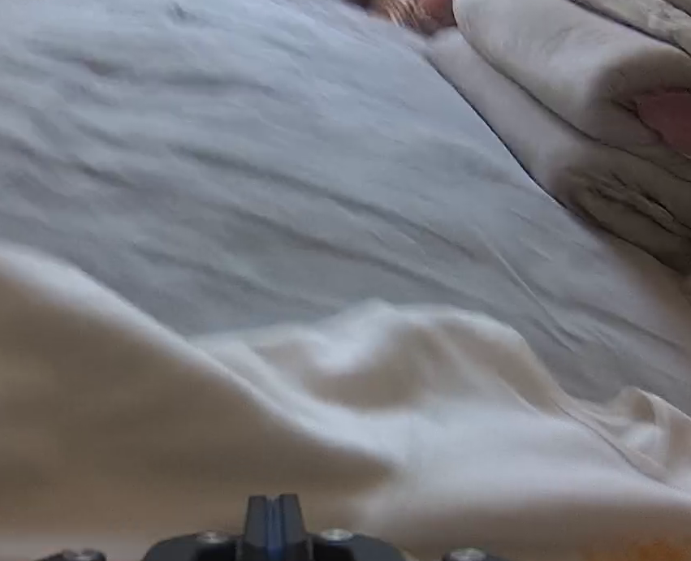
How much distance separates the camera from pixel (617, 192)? Depth: 69.4 cm.
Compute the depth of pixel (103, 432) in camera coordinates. Looks like 15.6 cm.
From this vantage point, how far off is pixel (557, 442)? 25.9 cm from the camera.
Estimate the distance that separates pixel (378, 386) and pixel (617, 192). Around 57.7 cm, point to point.
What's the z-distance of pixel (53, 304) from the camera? Pixel (53, 304) sits about 15.7 cm away.
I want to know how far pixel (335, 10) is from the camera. 117.3 cm from the camera.
